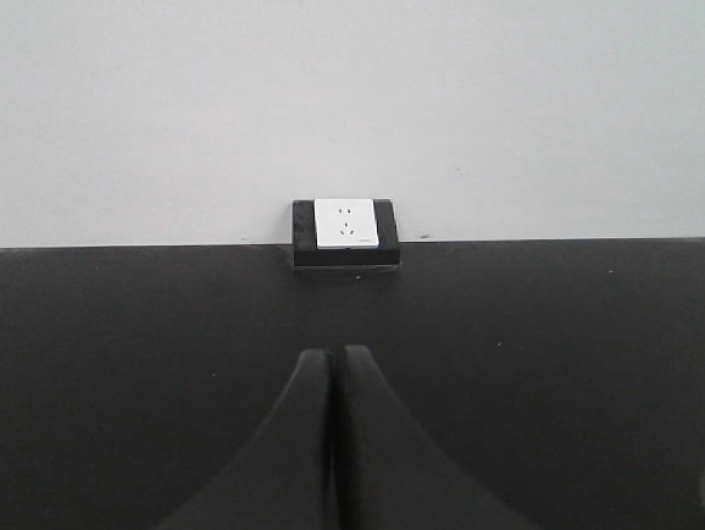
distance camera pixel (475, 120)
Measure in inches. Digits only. 33.7
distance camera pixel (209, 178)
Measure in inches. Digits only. 33.2
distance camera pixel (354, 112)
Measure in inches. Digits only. 32.7
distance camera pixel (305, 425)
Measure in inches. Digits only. 3.4
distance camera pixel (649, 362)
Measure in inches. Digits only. 24.5
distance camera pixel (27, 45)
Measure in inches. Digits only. 29.2
